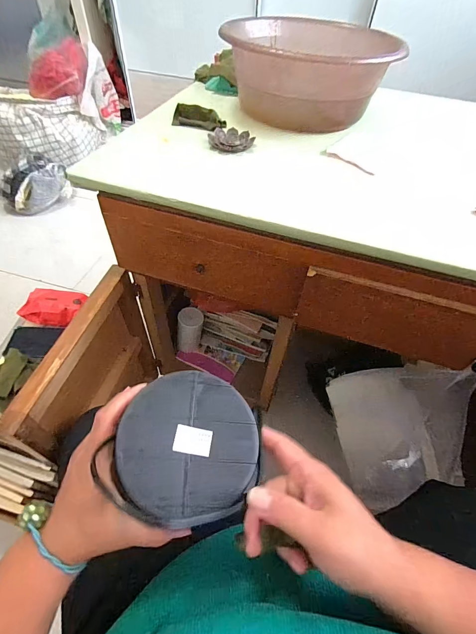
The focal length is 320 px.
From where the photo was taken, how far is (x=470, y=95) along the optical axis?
1450 mm

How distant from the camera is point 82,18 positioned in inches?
63.05

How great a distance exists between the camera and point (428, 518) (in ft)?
1.89

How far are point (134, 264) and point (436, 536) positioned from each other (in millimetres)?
714

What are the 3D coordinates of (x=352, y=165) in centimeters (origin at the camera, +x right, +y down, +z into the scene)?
(17.4, -22.9, 47.9)

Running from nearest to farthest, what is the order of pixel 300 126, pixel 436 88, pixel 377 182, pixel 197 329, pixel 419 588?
pixel 419 588 < pixel 377 182 < pixel 300 126 < pixel 197 329 < pixel 436 88

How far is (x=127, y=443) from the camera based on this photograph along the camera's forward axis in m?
0.25

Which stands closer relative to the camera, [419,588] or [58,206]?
[419,588]

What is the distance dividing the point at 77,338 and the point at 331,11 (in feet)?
5.57

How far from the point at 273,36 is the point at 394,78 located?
4.389 ft

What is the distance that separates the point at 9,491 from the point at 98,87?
1.92m

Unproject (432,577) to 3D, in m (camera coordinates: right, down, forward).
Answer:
(0.137, 0.183, 0.222)

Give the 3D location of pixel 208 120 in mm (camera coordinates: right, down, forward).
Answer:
(-51, -339, 545)

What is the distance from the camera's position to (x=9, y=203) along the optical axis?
1.54 m

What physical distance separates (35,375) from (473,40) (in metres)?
1.99

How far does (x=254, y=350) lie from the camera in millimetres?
934

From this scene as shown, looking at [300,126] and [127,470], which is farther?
[300,126]

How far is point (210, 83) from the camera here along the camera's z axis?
0.68 m

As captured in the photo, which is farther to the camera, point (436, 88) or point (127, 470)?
point (436, 88)

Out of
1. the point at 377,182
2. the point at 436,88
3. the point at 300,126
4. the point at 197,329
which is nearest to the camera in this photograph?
the point at 377,182

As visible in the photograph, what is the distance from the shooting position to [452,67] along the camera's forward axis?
1423mm

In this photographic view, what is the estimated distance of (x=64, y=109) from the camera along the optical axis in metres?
1.60

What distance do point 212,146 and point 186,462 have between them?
1.482ft
